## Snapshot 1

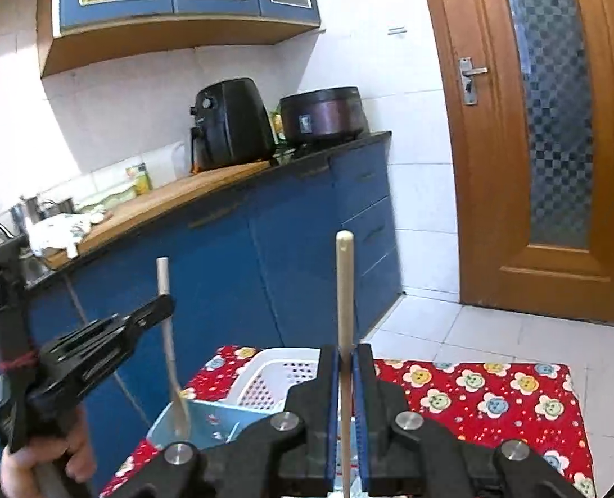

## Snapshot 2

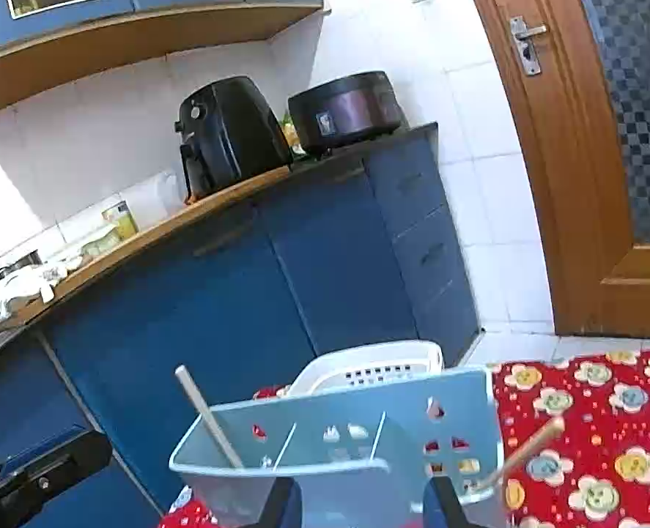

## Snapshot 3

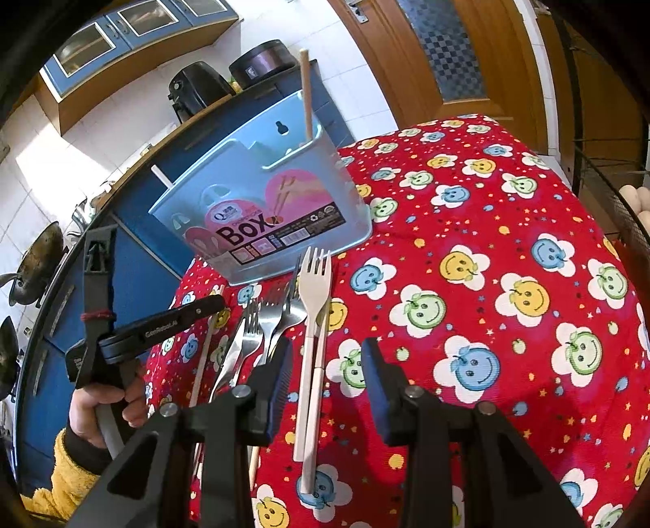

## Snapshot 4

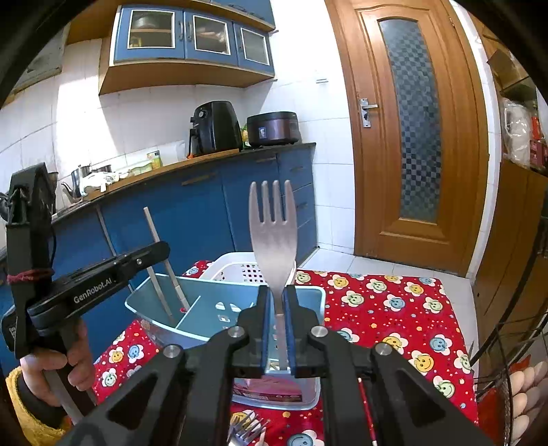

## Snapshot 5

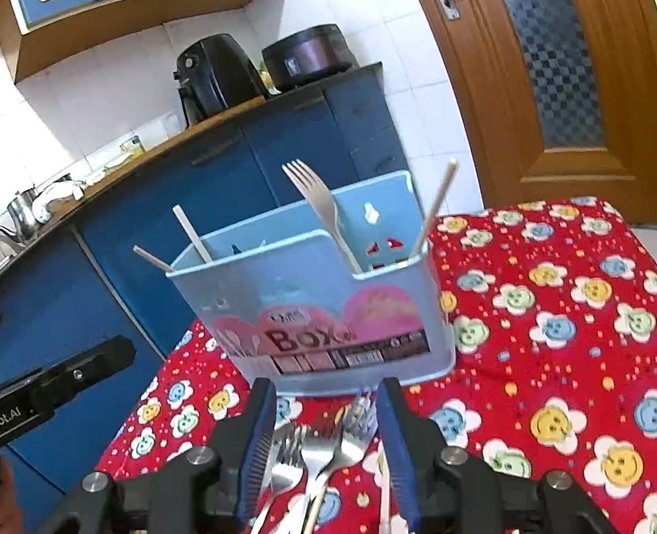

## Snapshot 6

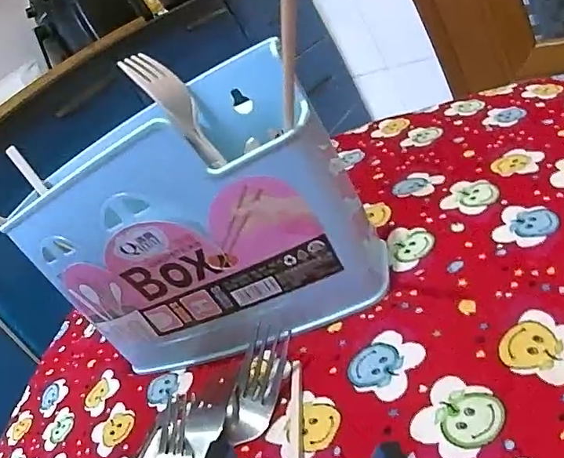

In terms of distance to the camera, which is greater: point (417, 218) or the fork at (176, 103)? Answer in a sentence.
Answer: Point (417, 218) is further.
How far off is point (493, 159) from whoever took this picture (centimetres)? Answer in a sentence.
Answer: It's roughly 32.0 cm from the lens.
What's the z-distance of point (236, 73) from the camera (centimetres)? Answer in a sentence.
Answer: It's 25.5 cm away.
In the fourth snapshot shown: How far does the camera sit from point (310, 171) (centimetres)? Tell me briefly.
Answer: Approximately 135.3 cm.
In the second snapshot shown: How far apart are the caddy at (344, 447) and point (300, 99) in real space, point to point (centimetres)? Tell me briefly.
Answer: Roughly 119.8 cm in a straight line.
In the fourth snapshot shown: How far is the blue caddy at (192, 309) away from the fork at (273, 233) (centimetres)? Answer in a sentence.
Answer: It comes to 13.6 cm.
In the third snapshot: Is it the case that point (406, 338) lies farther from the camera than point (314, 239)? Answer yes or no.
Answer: no
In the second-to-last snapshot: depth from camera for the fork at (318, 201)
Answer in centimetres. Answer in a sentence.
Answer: I'd say 24.8 cm.
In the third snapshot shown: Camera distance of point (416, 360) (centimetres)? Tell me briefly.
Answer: Depth: 14.1 cm.
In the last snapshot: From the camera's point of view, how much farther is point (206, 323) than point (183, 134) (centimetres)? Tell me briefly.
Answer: Just about 6.0 cm.
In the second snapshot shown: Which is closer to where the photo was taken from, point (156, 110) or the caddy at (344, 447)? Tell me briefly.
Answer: The caddy at (344, 447), by the look of it.
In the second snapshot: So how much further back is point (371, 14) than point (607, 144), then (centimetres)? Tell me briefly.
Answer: by 28.5 cm
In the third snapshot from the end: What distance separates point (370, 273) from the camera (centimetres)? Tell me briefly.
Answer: 124.8 cm.
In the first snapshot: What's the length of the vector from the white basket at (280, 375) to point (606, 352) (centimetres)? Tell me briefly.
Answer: Estimated: 127.8 cm.
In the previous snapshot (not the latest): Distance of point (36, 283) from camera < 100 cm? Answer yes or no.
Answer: yes
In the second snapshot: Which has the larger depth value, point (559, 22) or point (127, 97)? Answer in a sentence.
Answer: Point (127, 97) sits farther back.
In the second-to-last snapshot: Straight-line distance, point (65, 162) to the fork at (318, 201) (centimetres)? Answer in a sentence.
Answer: I'd say 110.3 cm.
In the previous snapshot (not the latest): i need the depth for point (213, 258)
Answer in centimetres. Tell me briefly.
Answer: 31.7 cm.
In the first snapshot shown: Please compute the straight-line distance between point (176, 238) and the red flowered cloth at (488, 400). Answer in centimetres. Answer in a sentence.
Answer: I get 67.5 cm.
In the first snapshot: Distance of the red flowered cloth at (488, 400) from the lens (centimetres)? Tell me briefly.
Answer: Roughly 35.7 cm.
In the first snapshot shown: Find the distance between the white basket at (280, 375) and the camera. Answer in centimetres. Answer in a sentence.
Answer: I'd estimate 43.2 cm.
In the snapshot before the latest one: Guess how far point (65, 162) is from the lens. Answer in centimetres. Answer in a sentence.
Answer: That's 90.2 cm.
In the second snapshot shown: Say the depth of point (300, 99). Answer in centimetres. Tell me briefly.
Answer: Estimated at 129.4 cm.
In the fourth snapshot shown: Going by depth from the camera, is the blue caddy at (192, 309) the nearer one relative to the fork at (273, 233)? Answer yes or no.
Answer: no
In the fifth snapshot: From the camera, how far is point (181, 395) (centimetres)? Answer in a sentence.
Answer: That's 36.2 cm.
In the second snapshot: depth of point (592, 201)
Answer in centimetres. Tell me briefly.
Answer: Roughly 116.9 cm from the viewpoint.
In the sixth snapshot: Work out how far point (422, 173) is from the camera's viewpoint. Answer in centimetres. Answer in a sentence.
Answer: It's about 35.3 cm away.
